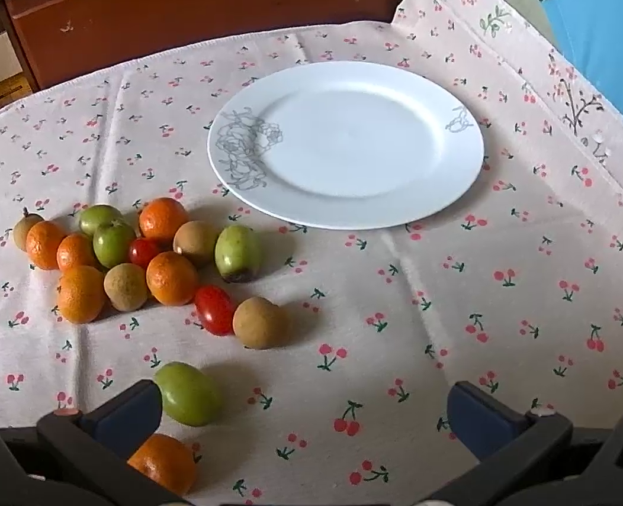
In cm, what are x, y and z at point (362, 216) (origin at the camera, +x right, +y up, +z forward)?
(3.1, 2.2, 26.8)

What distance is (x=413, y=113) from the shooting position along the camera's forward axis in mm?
346

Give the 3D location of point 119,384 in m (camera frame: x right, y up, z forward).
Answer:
(-0.106, -0.072, 0.219)

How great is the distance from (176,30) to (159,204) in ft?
0.90

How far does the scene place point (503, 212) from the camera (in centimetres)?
27.9

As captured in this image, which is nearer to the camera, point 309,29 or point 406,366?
point 406,366

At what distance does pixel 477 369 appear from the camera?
0.700 ft

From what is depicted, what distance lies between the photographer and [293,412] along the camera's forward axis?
0.679 feet

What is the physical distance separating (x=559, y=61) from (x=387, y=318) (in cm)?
22.0

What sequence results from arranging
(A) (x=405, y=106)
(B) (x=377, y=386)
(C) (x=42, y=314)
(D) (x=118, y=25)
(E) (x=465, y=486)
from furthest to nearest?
(D) (x=118, y=25) > (A) (x=405, y=106) > (C) (x=42, y=314) > (B) (x=377, y=386) > (E) (x=465, y=486)

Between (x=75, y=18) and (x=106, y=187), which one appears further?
(x=75, y=18)

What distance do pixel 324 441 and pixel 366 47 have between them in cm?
39.1

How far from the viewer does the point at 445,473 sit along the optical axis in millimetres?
181

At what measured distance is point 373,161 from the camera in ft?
1.02

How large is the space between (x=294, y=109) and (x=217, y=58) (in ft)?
0.46

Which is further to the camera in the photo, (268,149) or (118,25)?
(118,25)

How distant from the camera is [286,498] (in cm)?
17.9

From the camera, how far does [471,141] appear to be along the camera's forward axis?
0.31 metres

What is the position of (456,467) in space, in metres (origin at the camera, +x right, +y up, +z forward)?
(0.069, -0.100, 0.182)

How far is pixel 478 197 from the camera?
0.29 meters

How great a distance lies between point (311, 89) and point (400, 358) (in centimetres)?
25.5

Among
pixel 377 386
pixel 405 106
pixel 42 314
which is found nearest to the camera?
pixel 377 386

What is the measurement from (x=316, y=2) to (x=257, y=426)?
1.420ft
